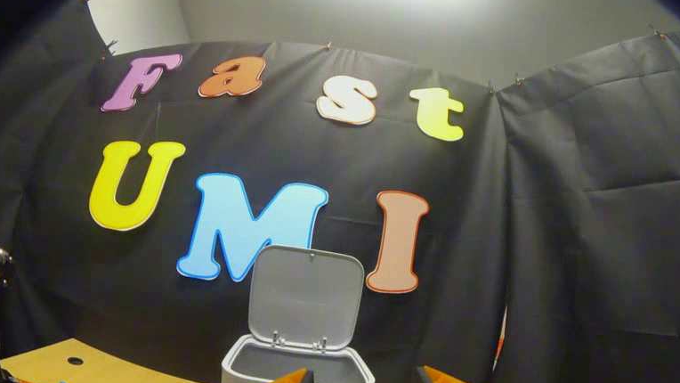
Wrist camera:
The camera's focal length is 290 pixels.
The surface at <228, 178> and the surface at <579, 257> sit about 90 centimetres from each other.
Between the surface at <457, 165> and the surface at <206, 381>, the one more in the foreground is the surface at <206, 381>.
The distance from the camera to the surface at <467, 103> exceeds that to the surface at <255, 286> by 54 centimetres.
